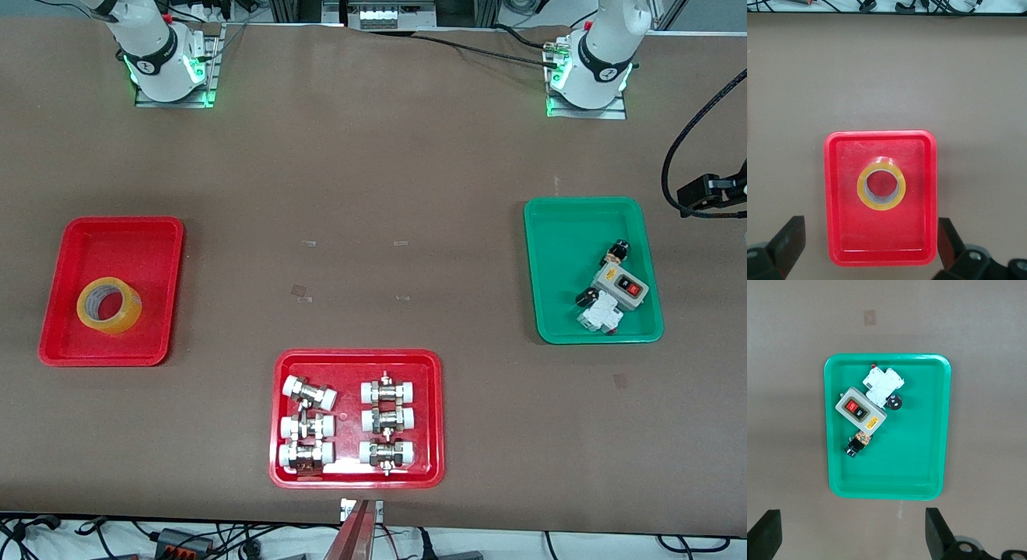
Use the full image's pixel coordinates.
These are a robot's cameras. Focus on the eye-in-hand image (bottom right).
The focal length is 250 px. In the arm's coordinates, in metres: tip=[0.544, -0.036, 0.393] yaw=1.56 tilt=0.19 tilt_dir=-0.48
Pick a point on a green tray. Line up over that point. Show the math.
Green tray: at (888, 481)
Spot straight below the gripper: (880, 405)
Offset right in the picture ≈ 0.015 m
Offset up in the picture ≈ -0.193 m
Picture right, in the arm's axes = (cos(yaw), sin(yaw)) = (cos(1.56), sin(1.56)) = (0.011, 1.000)
Picture up, in the arm's axes = (-sin(yaw), cos(yaw)) = (-1.000, 0.011)
Move = offset right · picture right + offset up · picture up = 0.015 · (0.011, 1.000) + (-0.193) · (-1.000, 0.011) = (0.193, 0.013) m
New position = tip + move = (0.544, -0.036) + (0.193, 0.013) = (0.737, -0.023) m
Distance to move = √(0.193² + 0.013²) = 0.193 m
Lined up before the move (within 0.02 m)? 0.193 ≥ 0.02, so no
